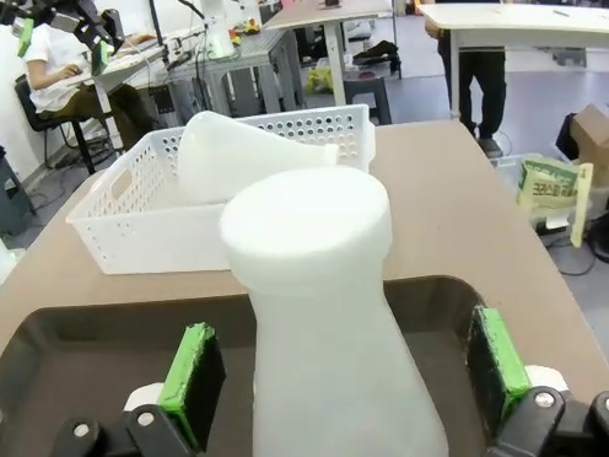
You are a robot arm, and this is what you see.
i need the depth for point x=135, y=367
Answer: Roughly 31.6 cm
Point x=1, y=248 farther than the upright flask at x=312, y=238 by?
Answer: Roughly 58.5 cm
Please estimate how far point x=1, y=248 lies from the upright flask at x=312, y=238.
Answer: Roughly 82.0 cm
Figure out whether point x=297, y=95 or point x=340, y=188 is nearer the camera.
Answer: Point x=340, y=188
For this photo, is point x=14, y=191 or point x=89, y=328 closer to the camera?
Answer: Point x=89, y=328
